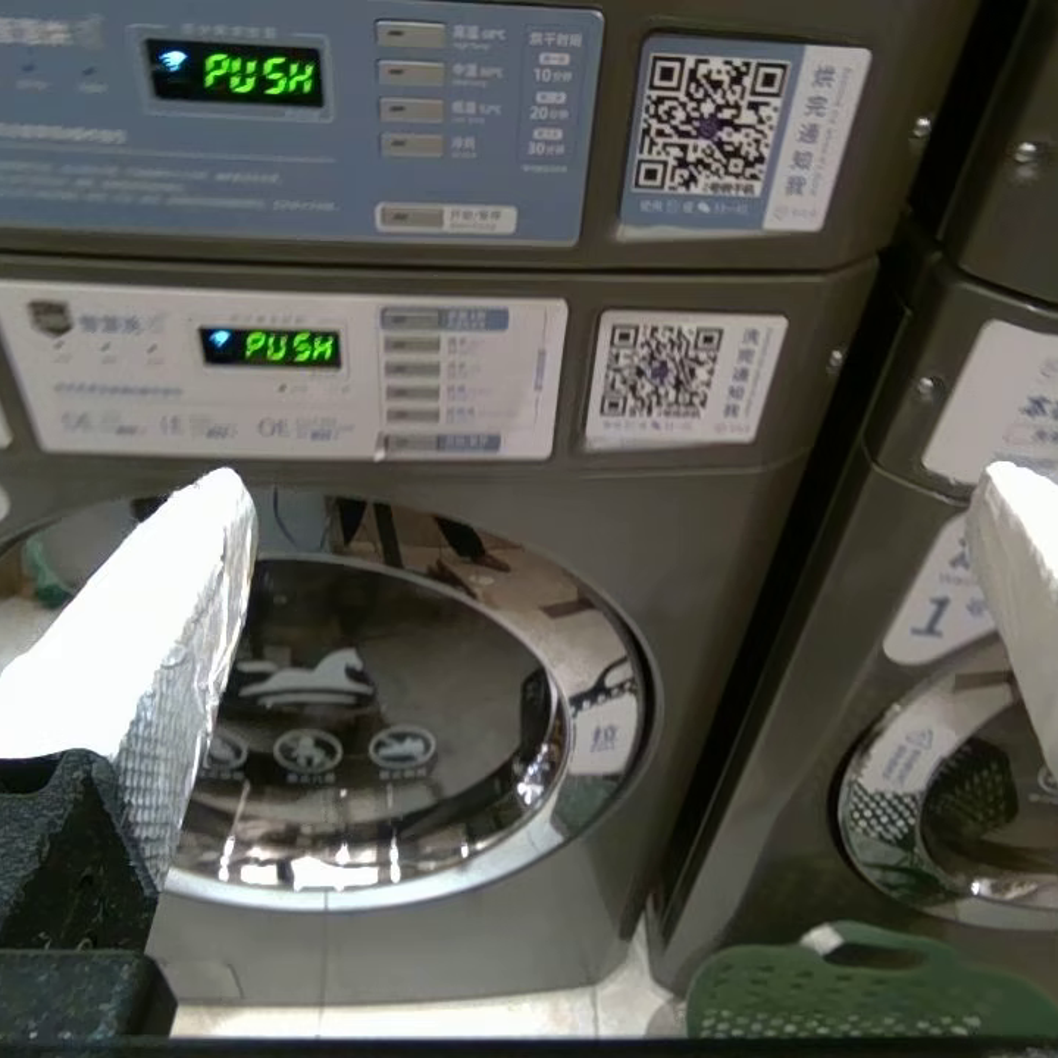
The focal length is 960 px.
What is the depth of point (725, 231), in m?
0.474
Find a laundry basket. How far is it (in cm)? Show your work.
Pixel: (870, 991)
Edges: (692, 979), (1023, 979)
Apparent size = 1023 − 692 = 331 px
Physical size ≈ 33.4 cm
Distance from the camera = focal length × physical size ÷ apparent size = 960 × 33.4 ÷ 331 = 96.9 cm
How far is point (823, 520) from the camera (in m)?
0.677
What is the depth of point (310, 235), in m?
0.451
